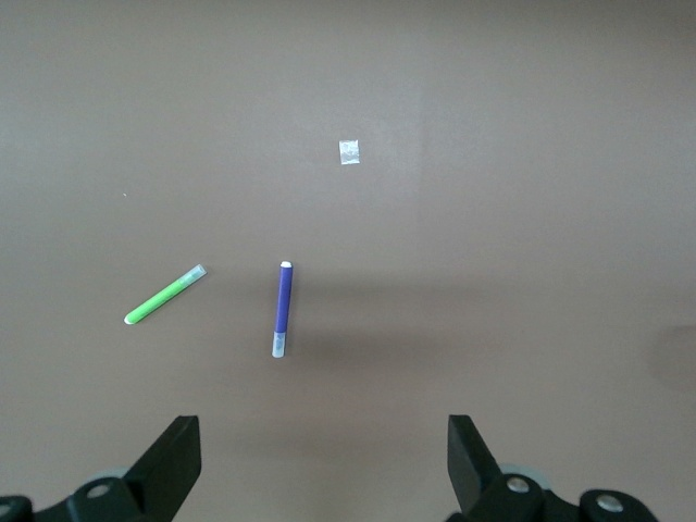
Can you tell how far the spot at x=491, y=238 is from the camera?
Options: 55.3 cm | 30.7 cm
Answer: 55.3 cm
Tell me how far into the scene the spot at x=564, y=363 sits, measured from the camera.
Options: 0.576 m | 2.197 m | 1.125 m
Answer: 0.576 m
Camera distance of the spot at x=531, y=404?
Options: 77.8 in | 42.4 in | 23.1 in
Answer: 23.1 in
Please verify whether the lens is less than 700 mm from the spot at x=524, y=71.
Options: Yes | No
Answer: Yes
